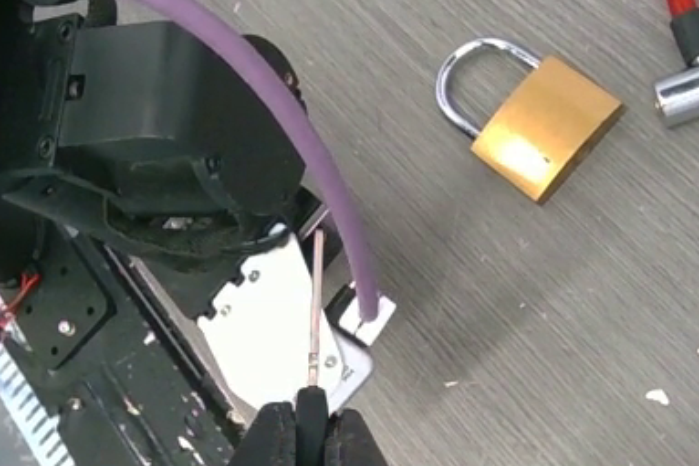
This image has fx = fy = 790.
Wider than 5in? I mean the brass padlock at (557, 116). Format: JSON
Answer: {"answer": false}
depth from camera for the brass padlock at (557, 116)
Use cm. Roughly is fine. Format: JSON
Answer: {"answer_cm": 42}
